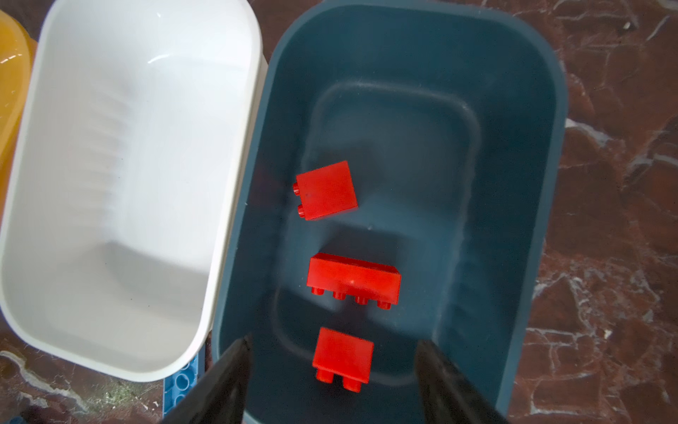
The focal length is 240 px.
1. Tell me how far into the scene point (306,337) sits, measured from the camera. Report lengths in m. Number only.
0.194
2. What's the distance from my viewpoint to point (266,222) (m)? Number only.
0.168
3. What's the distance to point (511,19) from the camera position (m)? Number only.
0.128
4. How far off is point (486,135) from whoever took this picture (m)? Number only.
0.177
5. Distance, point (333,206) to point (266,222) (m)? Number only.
0.049
